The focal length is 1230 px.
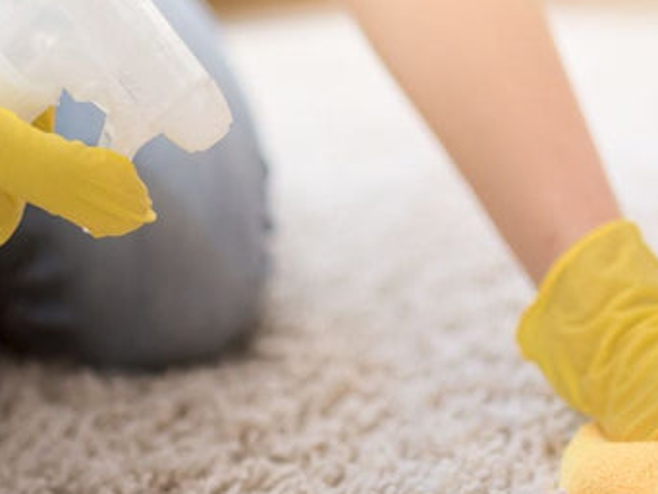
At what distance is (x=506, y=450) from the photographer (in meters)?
0.56

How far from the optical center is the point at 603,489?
1.60ft

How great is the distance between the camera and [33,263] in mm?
711

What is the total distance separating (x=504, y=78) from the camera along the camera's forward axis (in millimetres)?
547

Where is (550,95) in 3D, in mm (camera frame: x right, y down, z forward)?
(101, -69, 552)

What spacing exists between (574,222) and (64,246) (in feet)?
0.97

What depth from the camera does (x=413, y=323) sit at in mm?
754

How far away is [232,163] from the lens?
745mm

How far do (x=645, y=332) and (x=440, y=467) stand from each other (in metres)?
0.11

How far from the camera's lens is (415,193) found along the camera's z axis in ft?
3.49

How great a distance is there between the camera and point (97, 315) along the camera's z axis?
27.2 inches

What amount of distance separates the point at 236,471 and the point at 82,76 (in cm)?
23

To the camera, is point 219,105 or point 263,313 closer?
point 219,105

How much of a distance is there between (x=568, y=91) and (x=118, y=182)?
0.24m

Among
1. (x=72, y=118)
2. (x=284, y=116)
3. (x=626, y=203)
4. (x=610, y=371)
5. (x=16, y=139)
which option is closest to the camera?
(x=16, y=139)

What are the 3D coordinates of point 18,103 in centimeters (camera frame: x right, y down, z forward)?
(-10, -5, 41)

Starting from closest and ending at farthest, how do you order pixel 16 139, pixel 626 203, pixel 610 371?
pixel 16 139, pixel 610 371, pixel 626 203

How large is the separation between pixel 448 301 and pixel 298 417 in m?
0.19

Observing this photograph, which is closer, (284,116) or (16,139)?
(16,139)

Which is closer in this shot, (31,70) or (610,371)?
(31,70)

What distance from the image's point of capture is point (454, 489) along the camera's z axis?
1.72ft

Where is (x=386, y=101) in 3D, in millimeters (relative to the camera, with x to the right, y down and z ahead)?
(70, -176, 1471)

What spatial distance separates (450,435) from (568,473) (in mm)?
83
